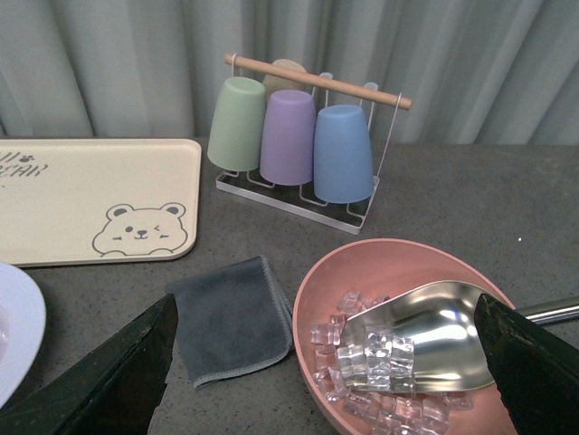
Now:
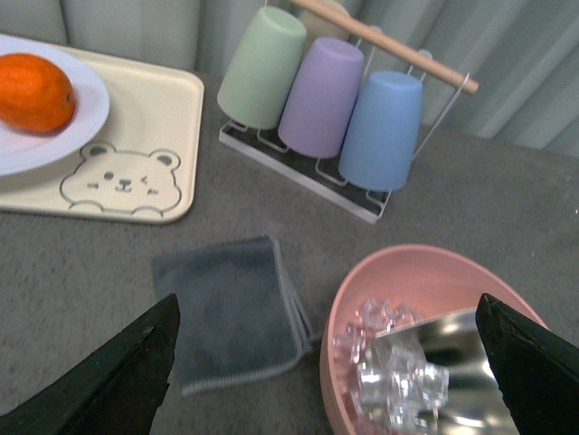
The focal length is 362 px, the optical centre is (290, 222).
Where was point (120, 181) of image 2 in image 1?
[138, 232]
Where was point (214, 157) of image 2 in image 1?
[214, 201]
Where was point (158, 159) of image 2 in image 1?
[167, 210]
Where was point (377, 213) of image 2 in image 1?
[359, 224]
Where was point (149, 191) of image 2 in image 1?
[161, 236]
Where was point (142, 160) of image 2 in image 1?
[155, 213]
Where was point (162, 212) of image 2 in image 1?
[172, 250]
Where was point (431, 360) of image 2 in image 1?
[401, 331]
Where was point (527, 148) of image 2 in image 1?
[510, 145]
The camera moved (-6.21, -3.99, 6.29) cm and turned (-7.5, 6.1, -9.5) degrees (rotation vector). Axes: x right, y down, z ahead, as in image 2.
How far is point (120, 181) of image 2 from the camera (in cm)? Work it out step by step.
Same point in image 1: (138, 232)
Lens distortion: small
Corrected for the turn = (138, 232) rotated by (7.5, -6.1, 9.5) degrees = (93, 154)
Disparity in x = 93 − 120 = -27 px
Pixels from centre = 93 − 290 = -197 px
Depth = (focal length × move right − pixels from centre × move ahead) ÷ disparity = (362 × (-6.21) − (-197) × 6.29) ÷ (-27) = (-2248.02 − (-1239.13)) ÷ (-27) = -1008.89 ÷ (-27) = 37.4 cm
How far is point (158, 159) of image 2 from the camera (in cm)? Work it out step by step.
Same point in image 1: (167, 210)
Lens distortion: small
Corrected for the turn = (167, 210) rotated by (7.5, -6.1, 9.5) degrees = (128, 136)
Disparity in x = 128 − 158 = -30 px
Pixels from centre = 128 − 290 = -162 px
Depth = (focal length × move right − pixels from centre × move ahead) ÷ disparity = (362 × (-6.21) − (-162) × 6.29) ÷ (-30) = (-2248.02 − (-1018.98)) ÷ (-30) = -1229.04 ÷ (-30) = 41.0 cm
